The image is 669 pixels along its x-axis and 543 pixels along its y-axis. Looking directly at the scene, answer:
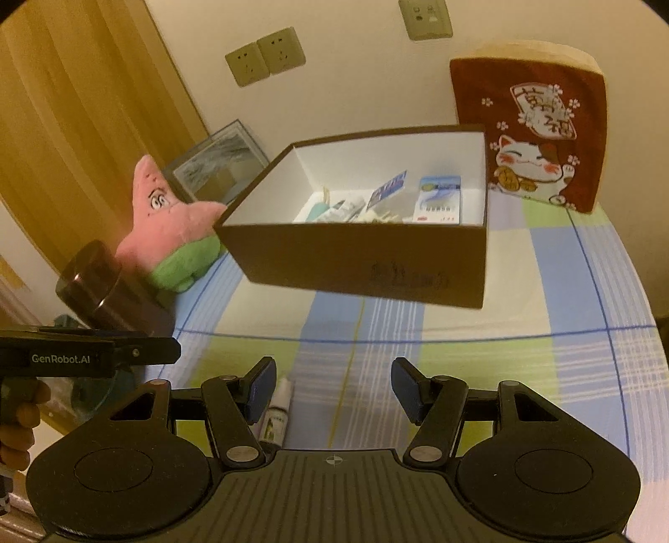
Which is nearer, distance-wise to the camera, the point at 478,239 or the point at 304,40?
the point at 478,239

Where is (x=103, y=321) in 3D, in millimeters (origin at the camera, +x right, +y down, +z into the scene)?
(-329, 47, 356)

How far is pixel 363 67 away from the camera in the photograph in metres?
0.500

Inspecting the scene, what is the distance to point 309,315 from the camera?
0.400 metres

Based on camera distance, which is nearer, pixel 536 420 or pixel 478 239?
pixel 536 420

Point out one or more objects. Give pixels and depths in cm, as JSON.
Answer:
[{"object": "white bottle", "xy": [276, 420], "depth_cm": 29.1}, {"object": "brown box", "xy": [364, 259], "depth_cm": 33.1}]

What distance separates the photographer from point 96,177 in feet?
1.337

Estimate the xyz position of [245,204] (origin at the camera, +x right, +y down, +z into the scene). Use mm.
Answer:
(-134, -128, 451)

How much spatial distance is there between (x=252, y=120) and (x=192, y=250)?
1.194 ft

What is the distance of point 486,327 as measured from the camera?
30.8cm

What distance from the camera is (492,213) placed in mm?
416

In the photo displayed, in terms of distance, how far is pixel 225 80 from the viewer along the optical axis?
56.3 cm

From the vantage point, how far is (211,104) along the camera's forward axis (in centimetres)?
61.3

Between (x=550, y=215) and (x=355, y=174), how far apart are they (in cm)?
33.9

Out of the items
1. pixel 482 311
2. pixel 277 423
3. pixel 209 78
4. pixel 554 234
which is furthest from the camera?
pixel 209 78

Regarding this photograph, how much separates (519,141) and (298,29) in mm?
461

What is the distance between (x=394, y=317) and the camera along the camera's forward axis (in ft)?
1.173

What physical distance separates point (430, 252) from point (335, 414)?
0.186 meters
